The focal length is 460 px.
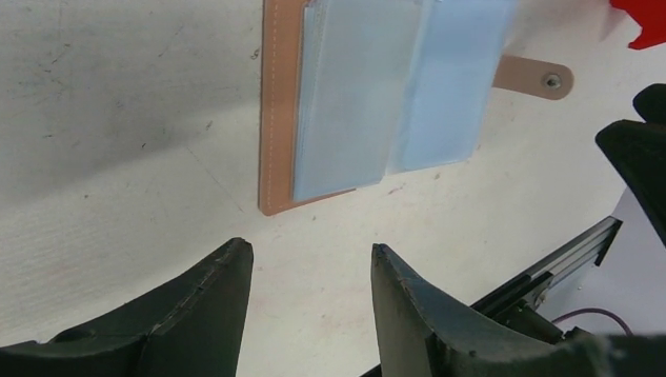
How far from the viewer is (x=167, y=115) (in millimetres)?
169

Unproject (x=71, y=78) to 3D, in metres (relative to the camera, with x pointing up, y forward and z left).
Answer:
(0.035, 0.143, 0.083)

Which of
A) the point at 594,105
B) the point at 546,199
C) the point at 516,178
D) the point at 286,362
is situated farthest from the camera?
the point at 546,199

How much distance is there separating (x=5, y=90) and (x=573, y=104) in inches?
16.31

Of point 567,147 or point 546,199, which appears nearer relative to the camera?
point 567,147

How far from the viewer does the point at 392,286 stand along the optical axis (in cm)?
10.2

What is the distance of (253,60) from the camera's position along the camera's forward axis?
7.14 inches

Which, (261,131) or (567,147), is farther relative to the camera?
(567,147)

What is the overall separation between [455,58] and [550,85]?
0.074 m

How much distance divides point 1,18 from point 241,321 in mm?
109

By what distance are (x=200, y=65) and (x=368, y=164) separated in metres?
0.109

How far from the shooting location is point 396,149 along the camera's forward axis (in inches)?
10.04

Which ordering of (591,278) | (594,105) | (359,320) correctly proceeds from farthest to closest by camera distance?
1. (591,278)
2. (594,105)
3. (359,320)

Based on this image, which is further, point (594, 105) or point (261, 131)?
point (594, 105)

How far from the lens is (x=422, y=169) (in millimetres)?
298

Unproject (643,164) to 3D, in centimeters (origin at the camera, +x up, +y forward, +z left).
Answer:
(1.0, 18.6, -12.6)

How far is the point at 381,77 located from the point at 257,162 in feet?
0.240

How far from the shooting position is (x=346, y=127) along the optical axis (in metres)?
0.225

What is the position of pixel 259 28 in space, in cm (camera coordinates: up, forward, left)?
(6.1, 17.7, 2.9)

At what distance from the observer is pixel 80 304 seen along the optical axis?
183mm

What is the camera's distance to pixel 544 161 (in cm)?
42.3

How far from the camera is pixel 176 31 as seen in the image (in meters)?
0.157
